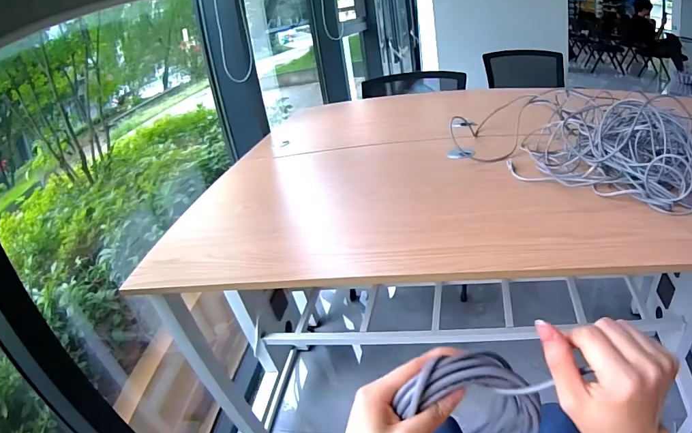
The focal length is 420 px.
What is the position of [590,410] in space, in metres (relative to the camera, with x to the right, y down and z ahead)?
(0.146, 0.117, 0.204)

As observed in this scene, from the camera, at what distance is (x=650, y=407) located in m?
0.186

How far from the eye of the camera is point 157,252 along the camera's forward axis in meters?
0.890

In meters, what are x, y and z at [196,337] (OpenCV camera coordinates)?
(-0.388, 0.280, 0.979)

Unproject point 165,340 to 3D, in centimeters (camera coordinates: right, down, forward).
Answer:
(-71.9, 43.2, 147.4)

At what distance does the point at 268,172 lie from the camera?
3.961 feet

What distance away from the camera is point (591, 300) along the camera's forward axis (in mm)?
1731

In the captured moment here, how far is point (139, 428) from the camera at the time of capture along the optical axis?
45.17 inches

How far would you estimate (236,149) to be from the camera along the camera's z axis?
1571 millimetres

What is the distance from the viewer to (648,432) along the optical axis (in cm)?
18.9

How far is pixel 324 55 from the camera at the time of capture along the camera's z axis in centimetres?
254.5

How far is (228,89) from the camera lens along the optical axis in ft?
4.828
